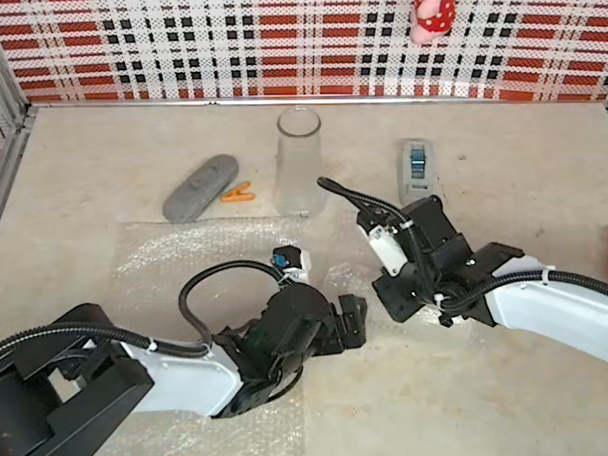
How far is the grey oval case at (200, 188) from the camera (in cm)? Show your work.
Edge pixels: (168, 220), (232, 156)
Actual span ≈ 16.3 cm
Span in the image = √((232 - 168)² + (220 - 156)²) = 91 px
Focal length ≈ 640 px
Depth = focal length · actual span / span in the image = 640 · 16.3 / 91 = 114.6 cm
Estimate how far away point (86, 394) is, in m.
0.515
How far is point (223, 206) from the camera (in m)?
1.089
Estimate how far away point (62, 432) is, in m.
0.456
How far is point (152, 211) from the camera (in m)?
1.084
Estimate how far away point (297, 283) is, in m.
0.738
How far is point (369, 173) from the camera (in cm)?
114.0
